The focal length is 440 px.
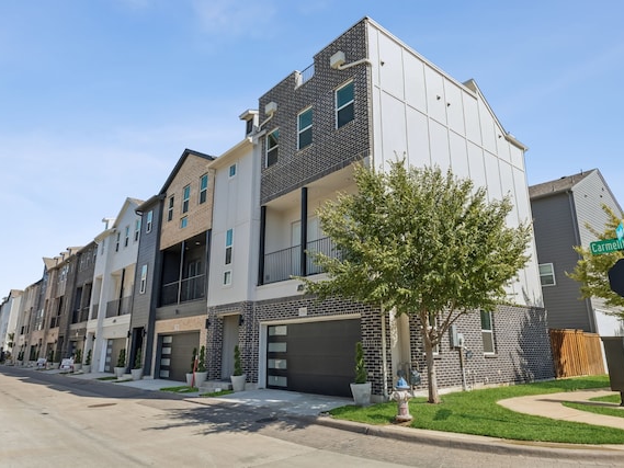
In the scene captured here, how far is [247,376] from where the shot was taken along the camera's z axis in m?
16.3

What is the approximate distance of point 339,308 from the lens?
1341cm

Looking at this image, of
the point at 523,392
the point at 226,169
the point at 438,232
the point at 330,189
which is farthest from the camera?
the point at 226,169

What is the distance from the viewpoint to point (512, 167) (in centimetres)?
1975

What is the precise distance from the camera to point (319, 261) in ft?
35.4

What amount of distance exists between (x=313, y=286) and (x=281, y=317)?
4.95m

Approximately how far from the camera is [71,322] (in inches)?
1514

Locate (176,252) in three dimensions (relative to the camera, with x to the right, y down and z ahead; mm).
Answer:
(-7866, 1079, 25463)

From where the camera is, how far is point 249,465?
6787 mm

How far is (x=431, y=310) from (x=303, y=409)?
4.29m

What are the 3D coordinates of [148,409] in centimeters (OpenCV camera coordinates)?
(-489, 525, 1318)

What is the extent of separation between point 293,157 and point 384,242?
24.7ft

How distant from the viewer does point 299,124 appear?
16938 millimetres

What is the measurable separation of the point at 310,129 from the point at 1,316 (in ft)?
267

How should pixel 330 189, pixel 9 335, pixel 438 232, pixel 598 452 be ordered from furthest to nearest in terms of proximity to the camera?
pixel 9 335 → pixel 330 189 → pixel 438 232 → pixel 598 452

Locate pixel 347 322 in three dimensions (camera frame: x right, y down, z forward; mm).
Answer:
(1096, 2764, 13556)

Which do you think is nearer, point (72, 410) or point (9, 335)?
point (72, 410)

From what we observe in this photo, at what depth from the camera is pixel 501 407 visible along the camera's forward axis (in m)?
10.2

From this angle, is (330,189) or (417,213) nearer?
(417,213)

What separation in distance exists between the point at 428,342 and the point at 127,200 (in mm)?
25944

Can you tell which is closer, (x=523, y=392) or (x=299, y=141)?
(x=523, y=392)

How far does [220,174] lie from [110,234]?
1643 centimetres

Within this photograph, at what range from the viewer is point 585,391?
44.4 ft
